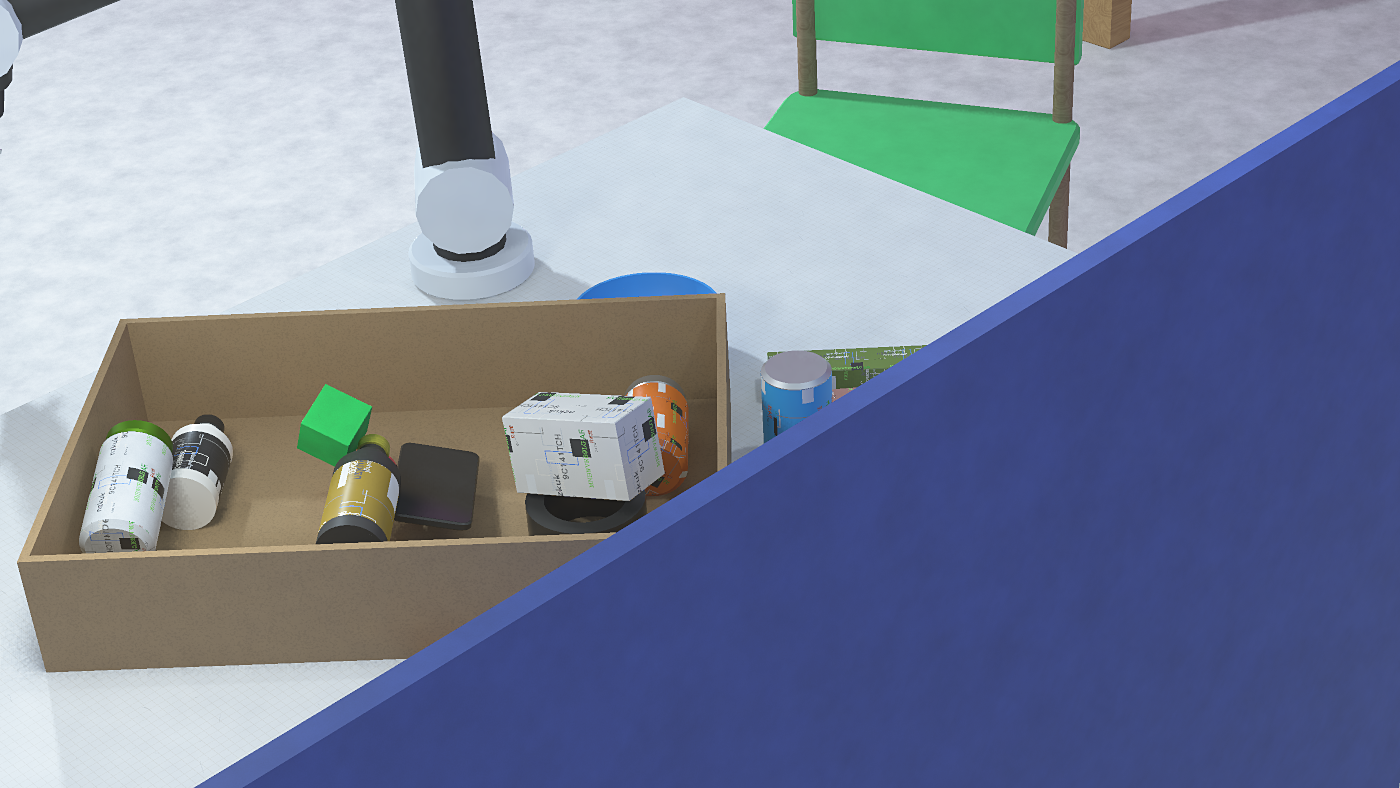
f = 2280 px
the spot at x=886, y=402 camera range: 1.54 meters
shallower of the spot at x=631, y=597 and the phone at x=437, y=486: the spot at x=631, y=597
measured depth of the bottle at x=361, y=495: 1.98 meters
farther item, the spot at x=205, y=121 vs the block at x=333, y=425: the spot at x=205, y=121
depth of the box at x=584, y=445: 2.02 meters
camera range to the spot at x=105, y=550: 2.02 meters
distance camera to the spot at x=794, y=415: 2.10 meters
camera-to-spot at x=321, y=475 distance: 2.21 meters
